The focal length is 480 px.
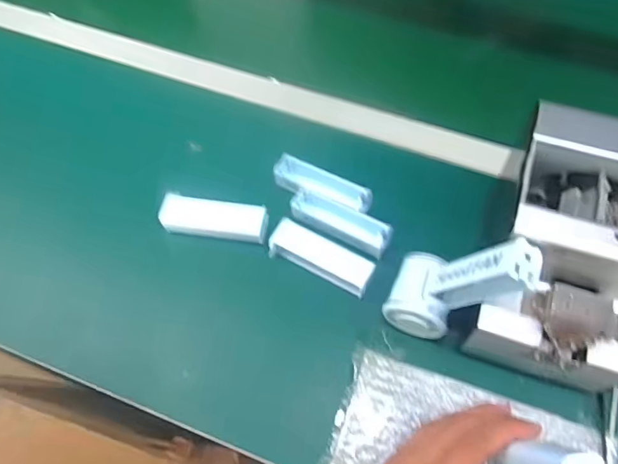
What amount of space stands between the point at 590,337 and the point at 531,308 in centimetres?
4.5

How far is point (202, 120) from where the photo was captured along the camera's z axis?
1.865 feet

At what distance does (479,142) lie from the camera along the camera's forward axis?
0.49 meters

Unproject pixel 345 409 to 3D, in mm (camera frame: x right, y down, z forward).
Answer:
(32, 154, 418)

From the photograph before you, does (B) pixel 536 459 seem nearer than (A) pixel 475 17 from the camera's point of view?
Yes

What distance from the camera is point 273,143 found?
0.57 metres

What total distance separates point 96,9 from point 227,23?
22.57 inches

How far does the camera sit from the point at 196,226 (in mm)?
492

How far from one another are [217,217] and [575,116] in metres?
0.35

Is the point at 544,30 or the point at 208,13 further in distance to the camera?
the point at 208,13

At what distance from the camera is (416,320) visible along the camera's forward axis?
0.41 m

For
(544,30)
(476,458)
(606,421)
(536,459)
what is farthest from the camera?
(544,30)

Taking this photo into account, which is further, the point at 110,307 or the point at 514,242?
the point at 110,307

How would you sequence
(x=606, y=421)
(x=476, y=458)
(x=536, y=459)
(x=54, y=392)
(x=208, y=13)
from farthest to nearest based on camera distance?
(x=208, y=13) → (x=54, y=392) → (x=606, y=421) → (x=476, y=458) → (x=536, y=459)

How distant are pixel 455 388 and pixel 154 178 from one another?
397 mm

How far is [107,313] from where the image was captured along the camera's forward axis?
1.751ft

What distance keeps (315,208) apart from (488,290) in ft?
0.62

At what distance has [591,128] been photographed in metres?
0.40

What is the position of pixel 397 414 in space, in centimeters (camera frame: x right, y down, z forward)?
(7.6, 15.6, 41.0)

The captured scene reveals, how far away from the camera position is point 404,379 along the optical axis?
423 millimetres

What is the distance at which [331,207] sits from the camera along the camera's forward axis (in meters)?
0.48

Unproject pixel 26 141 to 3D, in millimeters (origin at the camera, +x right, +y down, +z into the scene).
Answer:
(-333, -107, 600)

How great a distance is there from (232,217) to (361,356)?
0.19m
